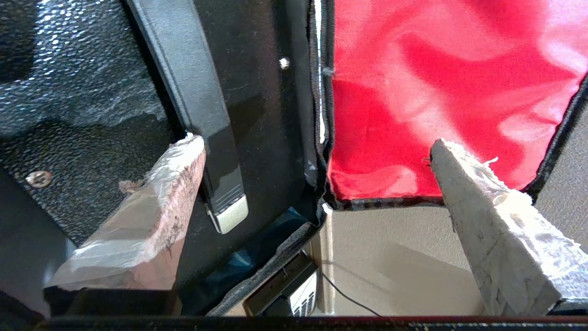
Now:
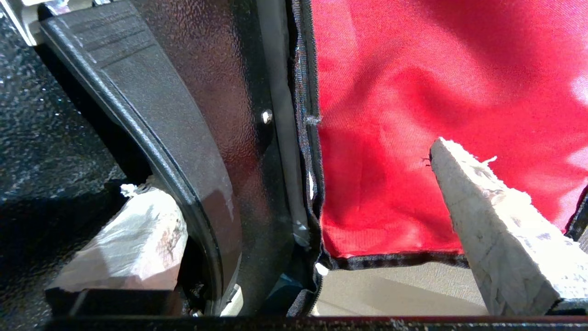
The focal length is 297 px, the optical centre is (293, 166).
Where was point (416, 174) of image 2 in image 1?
[421, 136]
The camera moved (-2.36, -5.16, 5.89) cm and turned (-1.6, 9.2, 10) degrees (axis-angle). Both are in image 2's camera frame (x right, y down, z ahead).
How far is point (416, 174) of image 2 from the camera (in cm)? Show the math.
Same point in image 1: (421, 136)
Lens distortion: small
With the camera's turn undone = (421, 136) rotated by (1.6, -9.2, -10) degrees = (361, 113)
Shift in y = 113 - 174 = -61 px
Pixels from centre = 113 - 166 = -53 px
Depth = (focal length · move down - pixels from centre · move ahead) / shift = (297 · (-5.16) - (-53) · 5.89) / (-61) = (-1532.52 - (-312.17)) / (-61) = -1220.35 / (-61) = 20.0 cm
